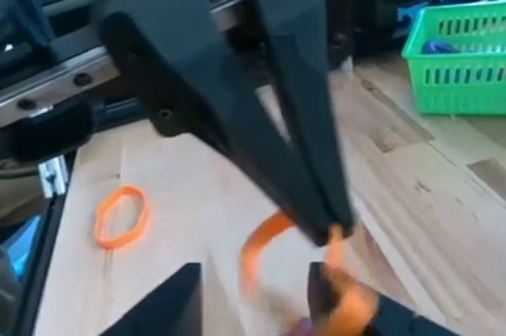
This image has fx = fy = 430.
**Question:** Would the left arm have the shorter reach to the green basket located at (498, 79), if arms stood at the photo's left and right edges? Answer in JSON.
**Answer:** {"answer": "no"}

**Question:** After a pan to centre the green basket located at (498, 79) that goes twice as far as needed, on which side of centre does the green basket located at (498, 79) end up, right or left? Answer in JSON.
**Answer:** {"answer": "left"}

